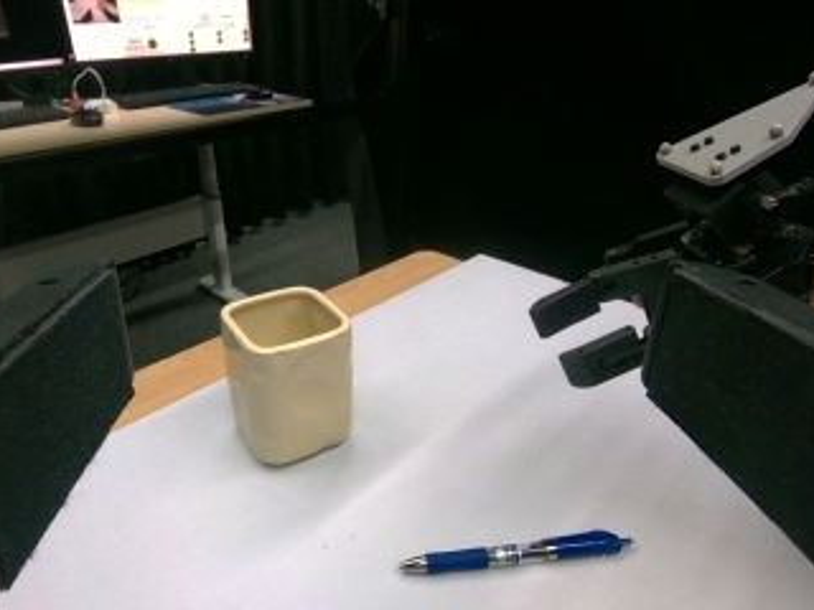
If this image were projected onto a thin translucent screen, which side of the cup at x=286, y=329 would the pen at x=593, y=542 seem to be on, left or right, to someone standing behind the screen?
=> Left.
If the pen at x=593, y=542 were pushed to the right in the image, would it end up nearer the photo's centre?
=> No.
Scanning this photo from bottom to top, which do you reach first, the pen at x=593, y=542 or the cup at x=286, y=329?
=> The pen.
